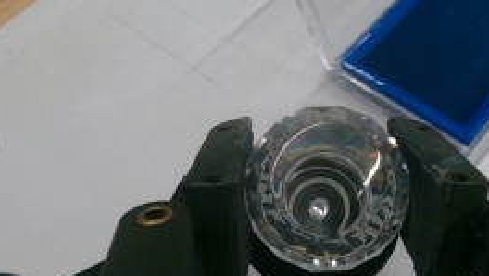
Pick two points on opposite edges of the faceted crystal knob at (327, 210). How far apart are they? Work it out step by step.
True span ~ 3.7 cm
Edge pixels: (327, 108), (327, 269)
Span in the image = 269 - 108 = 161 px
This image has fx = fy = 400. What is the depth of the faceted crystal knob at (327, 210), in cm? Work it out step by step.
Depth = focal length * true span / span in the image = 400 * 3.7 / 161 = 9.2 cm
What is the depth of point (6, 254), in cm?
20.5
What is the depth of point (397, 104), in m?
0.21
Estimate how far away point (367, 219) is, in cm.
8.7
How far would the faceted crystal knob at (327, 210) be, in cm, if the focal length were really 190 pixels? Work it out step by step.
Depth = focal length * true span / span in the image = 190 * 3.7 / 161 = 4.4 cm
